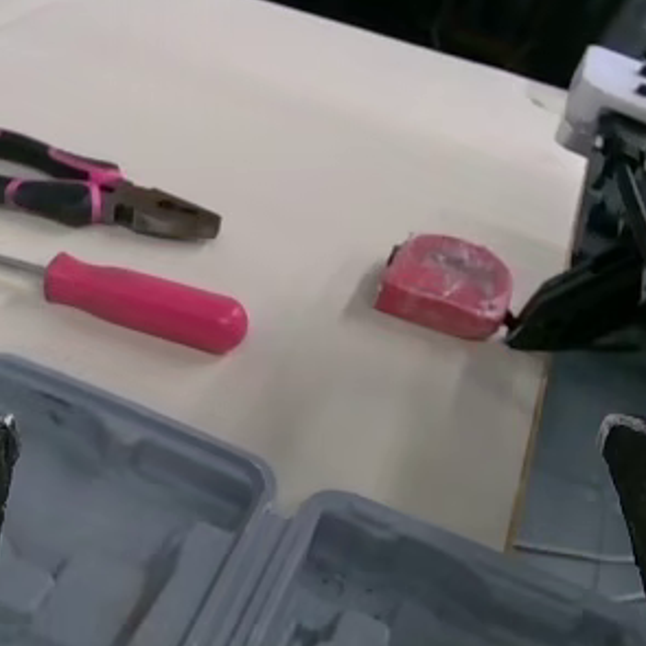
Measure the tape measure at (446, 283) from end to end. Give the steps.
Physical size: about 6.0 cm
Edges: (387, 264), (509, 305)
Size in pixels = sqrt((509 - 387)^2 + (305 - 264)^2) = 129 px
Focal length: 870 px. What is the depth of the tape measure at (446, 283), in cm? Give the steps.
Depth = focal length * physical size / size in pixels = 870 * 6.0 / 129 = 40.5 cm
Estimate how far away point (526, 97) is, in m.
0.64
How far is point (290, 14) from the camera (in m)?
0.70
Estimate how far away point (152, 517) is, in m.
0.28
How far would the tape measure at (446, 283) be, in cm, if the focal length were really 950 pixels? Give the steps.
Depth = focal length * physical size / size in pixels = 950 * 6.0 / 129 = 44.2 cm
